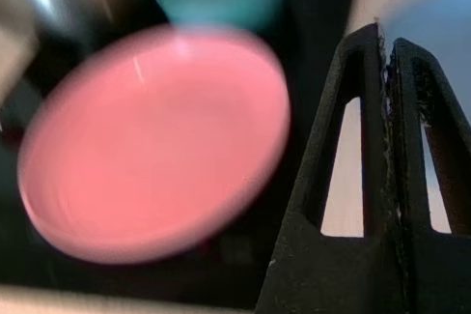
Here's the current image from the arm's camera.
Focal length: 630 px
Edge to edge, the pink plate at pixel column 152, row 146 spans 20.1 cm.
